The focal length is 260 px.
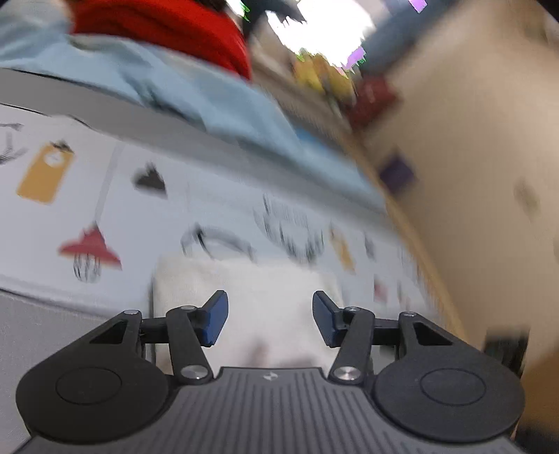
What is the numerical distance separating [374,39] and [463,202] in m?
1.304

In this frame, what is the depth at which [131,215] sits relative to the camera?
12.11 inches

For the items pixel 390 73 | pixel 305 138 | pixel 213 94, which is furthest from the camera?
pixel 390 73

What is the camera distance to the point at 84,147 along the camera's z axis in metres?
0.310

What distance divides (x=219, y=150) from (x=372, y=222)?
1.977 feet

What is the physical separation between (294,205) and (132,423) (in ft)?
1.897

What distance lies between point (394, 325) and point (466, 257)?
133.3 cm

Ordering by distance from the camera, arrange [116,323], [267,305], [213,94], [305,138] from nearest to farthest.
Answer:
1. [116,323]
2. [267,305]
3. [213,94]
4. [305,138]

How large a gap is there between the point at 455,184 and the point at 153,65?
1.444m

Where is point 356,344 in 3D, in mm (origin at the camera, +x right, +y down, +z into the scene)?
(26, 35, 74)

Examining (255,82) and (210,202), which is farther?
(255,82)

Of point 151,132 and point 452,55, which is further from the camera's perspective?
point 452,55

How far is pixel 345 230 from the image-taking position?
695 millimetres

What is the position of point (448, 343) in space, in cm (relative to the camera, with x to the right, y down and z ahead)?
(5.9, 3.7, 6.7)

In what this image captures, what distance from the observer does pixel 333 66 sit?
1200mm

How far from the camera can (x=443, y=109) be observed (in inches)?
46.28

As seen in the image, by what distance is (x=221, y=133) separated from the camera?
23.37 inches

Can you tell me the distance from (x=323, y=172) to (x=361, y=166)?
577 millimetres

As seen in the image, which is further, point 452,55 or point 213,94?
point 452,55

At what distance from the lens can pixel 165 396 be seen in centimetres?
4.8

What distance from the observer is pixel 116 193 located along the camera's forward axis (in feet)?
1.014

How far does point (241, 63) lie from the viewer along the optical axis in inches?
23.29

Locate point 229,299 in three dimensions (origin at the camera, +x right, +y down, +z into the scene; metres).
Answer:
(-0.039, 0.058, 0.228)
